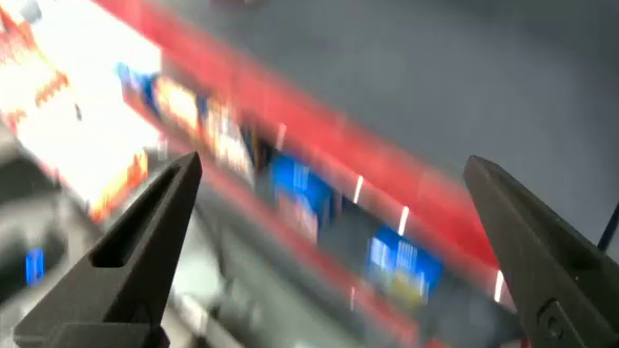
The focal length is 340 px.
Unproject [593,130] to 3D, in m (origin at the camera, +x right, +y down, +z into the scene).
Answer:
(0.187, -0.028, 0.226)

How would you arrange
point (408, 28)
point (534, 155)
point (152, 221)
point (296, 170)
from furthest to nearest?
point (296, 170) > point (408, 28) > point (534, 155) > point (152, 221)

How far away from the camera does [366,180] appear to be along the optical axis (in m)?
0.244

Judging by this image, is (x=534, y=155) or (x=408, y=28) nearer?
(x=534, y=155)

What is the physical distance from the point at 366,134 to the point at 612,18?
0.730 ft

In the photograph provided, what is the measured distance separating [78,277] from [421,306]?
539 mm

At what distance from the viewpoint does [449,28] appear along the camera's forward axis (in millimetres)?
275

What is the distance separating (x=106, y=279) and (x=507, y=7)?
333 mm

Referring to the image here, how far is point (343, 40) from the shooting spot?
0.909 ft

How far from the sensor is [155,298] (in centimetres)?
8.6

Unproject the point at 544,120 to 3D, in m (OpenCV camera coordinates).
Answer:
(0.159, -0.036, 0.232)

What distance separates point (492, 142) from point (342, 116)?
0.101 meters

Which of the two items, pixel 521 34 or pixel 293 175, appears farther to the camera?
pixel 293 175

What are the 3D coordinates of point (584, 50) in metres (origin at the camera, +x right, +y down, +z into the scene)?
(0.205, -0.092, 0.256)

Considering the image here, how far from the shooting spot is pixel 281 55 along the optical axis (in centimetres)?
27.3

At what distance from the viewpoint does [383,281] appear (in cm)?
54.5

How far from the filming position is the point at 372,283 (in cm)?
54.6

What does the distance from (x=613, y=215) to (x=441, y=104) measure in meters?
0.118

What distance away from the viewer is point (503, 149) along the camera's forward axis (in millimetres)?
224

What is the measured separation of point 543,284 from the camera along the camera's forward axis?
8.2cm

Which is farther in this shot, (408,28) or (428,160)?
(408,28)

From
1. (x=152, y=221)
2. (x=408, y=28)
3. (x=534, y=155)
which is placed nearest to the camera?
(x=152, y=221)

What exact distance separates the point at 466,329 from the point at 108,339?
0.556 metres
